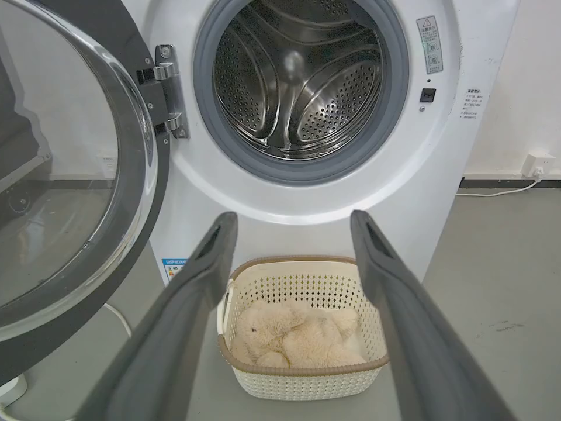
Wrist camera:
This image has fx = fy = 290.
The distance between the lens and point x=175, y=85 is 44.4 cm.
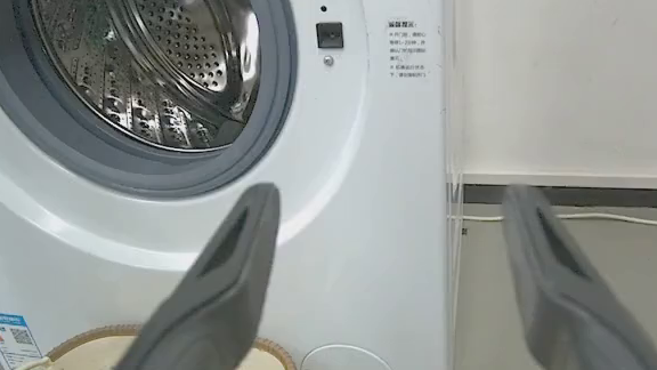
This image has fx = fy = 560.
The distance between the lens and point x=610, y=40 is 88.2 cm.
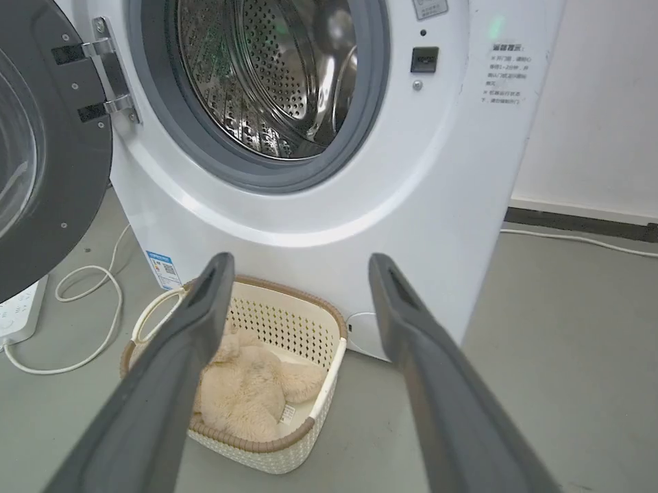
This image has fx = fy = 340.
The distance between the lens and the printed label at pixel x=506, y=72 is 28.4 cm.
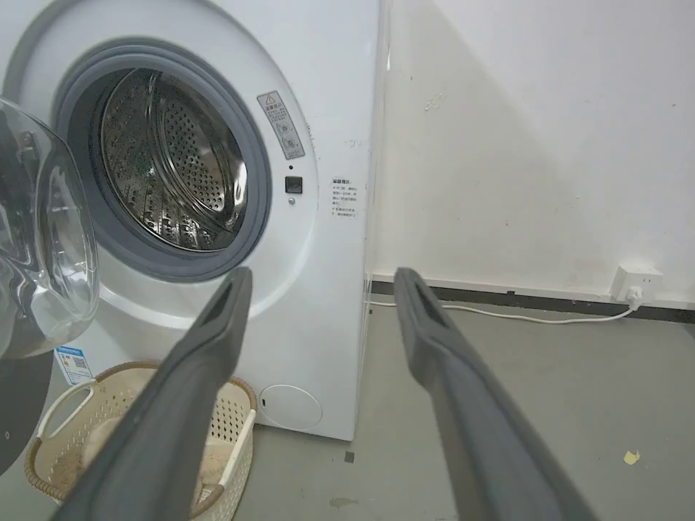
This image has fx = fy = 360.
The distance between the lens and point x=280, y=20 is 35.4 cm.
